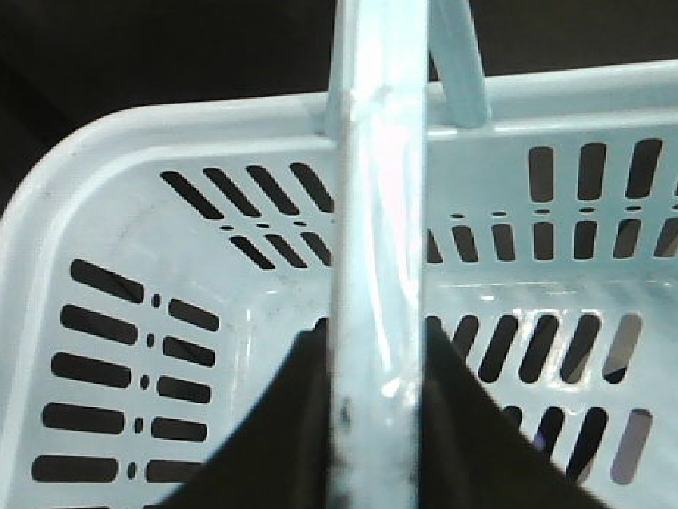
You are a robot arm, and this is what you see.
Could you estimate how far point column 108, row 187 is from the camera? Measure in cm. Use a full sentence.

In this image, the depth of point column 108, row 187 is roughly 26.6 cm.

At what distance from the camera does point column 111, row 234 appear? Measure in cm. Use a full sentence.

From the viewpoint of this photo, point column 111, row 234 is 27.7 cm away.

Is point column 325, row 18 located more distant from the camera compared to point column 68, row 159?

yes

Compare the depth of point column 400, row 71 and point column 327, row 121; which is closer to the camera? Use a full sentence.

The nearer to the camera, of point column 400, row 71 and point column 327, row 121, is point column 400, row 71.

What's the 3D distance point column 325, row 18 to point column 68, row 159? Measure in cm. Use a full sentence.

The distance from point column 325, row 18 to point column 68, row 159 is 36.2 cm.

need distance point column 327, row 121 to point column 400, row 71
Measure in cm. Use a full sentence.

Point column 327, row 121 and point column 400, row 71 are 13.1 cm apart.

Checking: how far is point column 108, row 187 from point column 111, row 234? Measure in cm. Use a full sentence.

The straight-line distance between point column 108, row 187 and point column 111, row 234 is 2.0 cm.

If I'm looking through this camera, how far away is point column 622, row 172? Measure in cm. Use a full sentence.

Looking through the camera, point column 622, row 172 is about 24.6 cm away.

